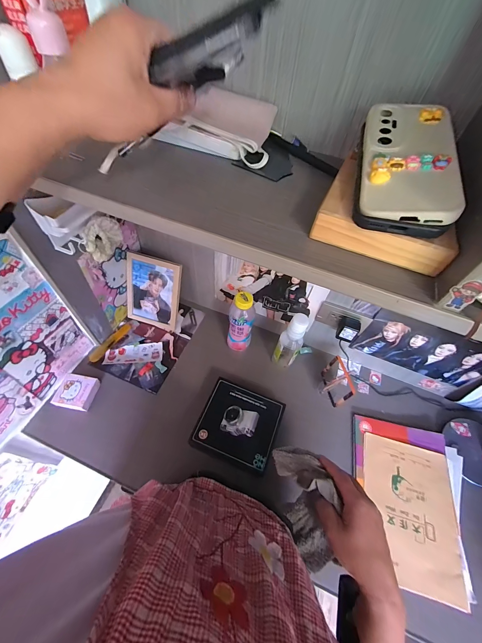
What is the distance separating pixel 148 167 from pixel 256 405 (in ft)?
1.650

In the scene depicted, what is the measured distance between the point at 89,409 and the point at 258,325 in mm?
490

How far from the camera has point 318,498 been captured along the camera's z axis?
39.7 cm

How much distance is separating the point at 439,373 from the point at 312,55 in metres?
0.718

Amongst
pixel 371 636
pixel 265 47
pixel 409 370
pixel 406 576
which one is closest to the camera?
pixel 371 636

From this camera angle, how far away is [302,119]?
1.232ft

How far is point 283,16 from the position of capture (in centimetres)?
30.8

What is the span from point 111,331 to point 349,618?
743 mm

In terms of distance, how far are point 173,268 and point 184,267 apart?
46 millimetres

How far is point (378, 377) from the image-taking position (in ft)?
2.484

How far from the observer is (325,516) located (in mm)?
368

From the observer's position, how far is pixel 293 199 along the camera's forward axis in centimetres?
36.9

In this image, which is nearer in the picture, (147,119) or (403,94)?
(147,119)

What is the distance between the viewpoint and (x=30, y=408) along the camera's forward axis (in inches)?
23.36

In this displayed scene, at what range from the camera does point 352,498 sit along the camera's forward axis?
1.212ft

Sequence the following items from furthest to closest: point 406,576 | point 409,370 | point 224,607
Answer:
point 409,370 > point 406,576 > point 224,607

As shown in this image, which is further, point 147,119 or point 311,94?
point 311,94

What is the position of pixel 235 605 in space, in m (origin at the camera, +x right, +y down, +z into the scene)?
(-0.004, 0.222, 0.206)

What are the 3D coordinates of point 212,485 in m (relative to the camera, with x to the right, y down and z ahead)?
(-0.038, 0.220, 0.354)

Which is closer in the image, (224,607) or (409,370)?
(224,607)

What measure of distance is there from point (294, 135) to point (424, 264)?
282mm

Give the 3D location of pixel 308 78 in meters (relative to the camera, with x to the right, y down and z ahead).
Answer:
(0.087, -0.314, 0.341)

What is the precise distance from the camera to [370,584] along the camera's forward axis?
0.997ft
